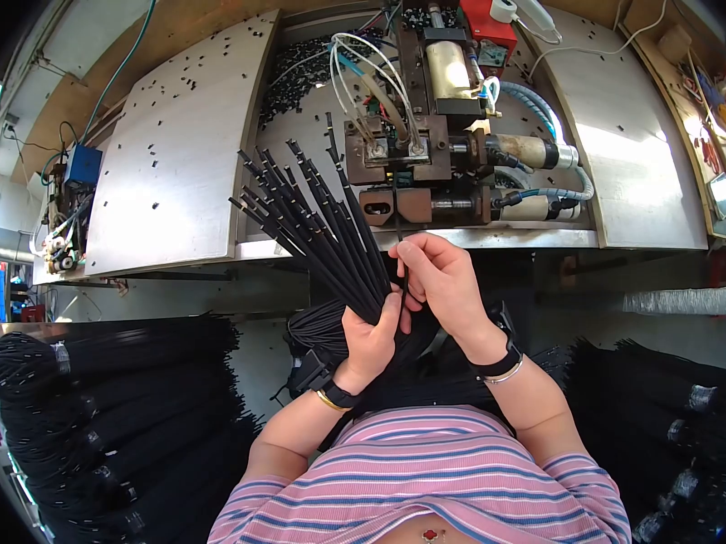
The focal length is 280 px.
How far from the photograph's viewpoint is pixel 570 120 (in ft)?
0.97

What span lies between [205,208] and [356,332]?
0.929ft

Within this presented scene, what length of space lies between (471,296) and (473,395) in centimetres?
26.0

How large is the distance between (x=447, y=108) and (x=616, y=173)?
0.29 m

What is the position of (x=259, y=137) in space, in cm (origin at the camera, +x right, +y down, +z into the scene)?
(-20.7, -26.5, 47.7)

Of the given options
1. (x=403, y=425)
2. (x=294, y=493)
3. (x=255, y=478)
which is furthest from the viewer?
(x=403, y=425)

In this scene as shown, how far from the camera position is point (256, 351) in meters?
1.08

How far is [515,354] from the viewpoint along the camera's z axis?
10.60 inches

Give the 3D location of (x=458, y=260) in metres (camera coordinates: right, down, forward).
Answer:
(0.095, -0.012, 0.265)

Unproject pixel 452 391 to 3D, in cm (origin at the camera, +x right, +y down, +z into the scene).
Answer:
(15.5, 21.0, 43.7)

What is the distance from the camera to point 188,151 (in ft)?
1.25

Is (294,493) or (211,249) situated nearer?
(294,493)

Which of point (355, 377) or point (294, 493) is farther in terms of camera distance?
point (355, 377)

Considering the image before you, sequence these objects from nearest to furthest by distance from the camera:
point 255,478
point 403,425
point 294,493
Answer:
1. point 294,493
2. point 255,478
3. point 403,425

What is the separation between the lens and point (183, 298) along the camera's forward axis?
1.26m

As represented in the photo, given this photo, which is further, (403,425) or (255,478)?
(403,425)

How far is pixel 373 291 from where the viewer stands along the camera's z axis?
27.5 cm

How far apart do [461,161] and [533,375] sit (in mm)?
270

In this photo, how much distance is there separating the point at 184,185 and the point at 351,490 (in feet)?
1.57

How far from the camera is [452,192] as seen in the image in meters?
0.32

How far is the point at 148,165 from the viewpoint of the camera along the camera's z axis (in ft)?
1.31

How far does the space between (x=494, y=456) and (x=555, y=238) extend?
0.888 feet

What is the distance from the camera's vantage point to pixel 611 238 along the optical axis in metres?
0.26
